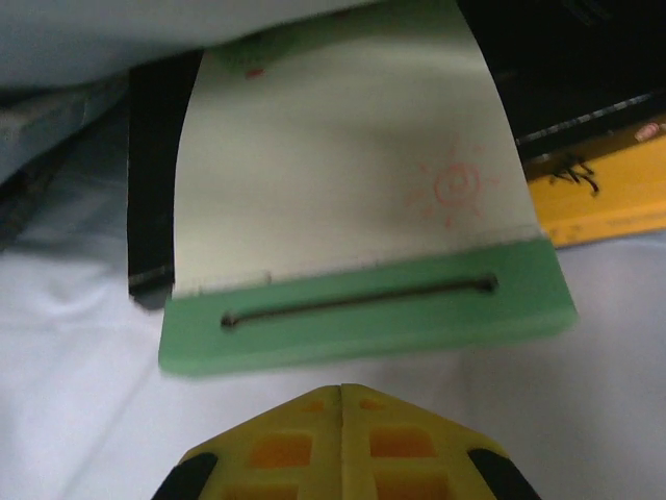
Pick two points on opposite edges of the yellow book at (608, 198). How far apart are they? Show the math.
True span ≈ 2.4 cm
Edges: (596, 159), (620, 234)
Span in the image = √((620 - 596)² + (234 - 159)²) = 79 px
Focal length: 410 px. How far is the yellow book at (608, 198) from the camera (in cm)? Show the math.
Depth = focal length × true span / span in the image = 410 × 2.4 / 79 = 12.5 cm
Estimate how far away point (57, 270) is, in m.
0.174
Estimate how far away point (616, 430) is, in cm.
10.6
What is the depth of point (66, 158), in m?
0.204
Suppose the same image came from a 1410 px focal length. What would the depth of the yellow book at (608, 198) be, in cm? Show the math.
Depth = focal length × true span / span in the image = 1410 × 2.4 / 79 = 42.8 cm
